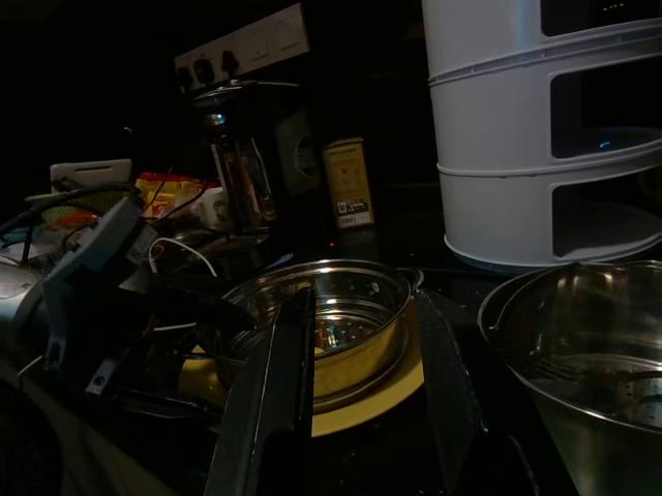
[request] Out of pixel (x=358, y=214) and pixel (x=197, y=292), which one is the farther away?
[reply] pixel (x=358, y=214)
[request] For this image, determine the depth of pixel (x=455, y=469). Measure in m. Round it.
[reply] 0.07
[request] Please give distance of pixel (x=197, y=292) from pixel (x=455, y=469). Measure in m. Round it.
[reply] 0.25
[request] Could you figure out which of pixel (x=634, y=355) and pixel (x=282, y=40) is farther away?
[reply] pixel (x=282, y=40)
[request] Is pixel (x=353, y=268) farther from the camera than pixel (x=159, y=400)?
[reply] Yes.
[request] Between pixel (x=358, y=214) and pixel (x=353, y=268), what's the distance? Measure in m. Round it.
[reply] 0.34
